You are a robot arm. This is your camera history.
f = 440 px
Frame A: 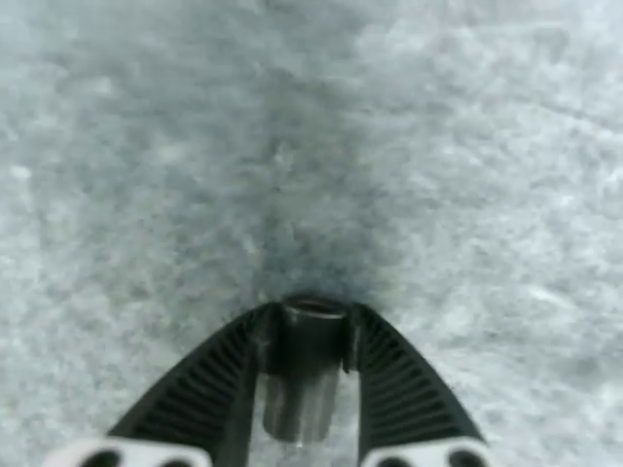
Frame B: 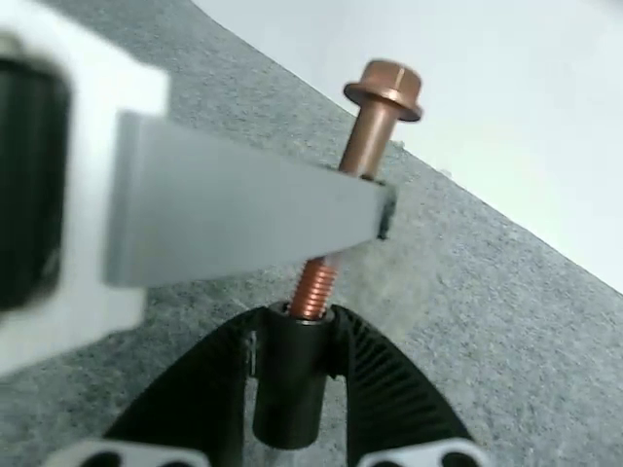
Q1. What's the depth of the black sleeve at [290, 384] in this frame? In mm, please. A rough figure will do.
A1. It's 114 mm away.

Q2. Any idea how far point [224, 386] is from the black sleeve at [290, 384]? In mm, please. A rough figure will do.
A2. 28 mm

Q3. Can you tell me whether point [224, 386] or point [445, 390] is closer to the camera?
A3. Point [224, 386] is the nearer one.

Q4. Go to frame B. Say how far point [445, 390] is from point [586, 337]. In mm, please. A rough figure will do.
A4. ~159 mm

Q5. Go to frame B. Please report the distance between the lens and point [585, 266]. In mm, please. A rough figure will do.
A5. The camera is 426 mm from point [585, 266].

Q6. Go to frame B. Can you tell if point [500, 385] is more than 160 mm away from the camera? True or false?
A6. true

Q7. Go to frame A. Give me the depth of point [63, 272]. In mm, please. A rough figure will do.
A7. I'd estimate 149 mm.

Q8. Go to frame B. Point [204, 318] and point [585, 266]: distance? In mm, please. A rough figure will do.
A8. 368 mm

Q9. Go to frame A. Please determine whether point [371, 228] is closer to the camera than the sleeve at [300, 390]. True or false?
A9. false

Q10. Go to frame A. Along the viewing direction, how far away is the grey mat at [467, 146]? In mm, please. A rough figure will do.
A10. Close to 132 mm.

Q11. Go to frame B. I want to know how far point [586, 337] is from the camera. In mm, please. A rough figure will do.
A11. Approximately 345 mm.

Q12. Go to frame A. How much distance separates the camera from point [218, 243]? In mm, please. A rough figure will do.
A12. Maybe 143 mm.

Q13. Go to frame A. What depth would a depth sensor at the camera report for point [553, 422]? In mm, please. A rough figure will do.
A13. Roughly 143 mm from the viewpoint.

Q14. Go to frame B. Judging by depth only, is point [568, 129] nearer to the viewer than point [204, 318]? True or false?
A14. false

